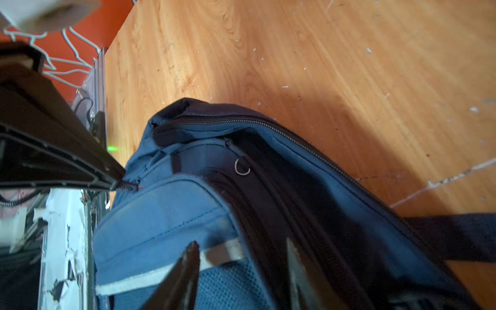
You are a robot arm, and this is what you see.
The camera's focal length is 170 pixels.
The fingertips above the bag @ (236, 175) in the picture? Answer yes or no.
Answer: No.
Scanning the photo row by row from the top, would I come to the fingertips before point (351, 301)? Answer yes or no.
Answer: Yes.
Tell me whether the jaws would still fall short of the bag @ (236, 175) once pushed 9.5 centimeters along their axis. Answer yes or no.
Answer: No.
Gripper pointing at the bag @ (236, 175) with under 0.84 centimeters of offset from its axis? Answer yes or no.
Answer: No.
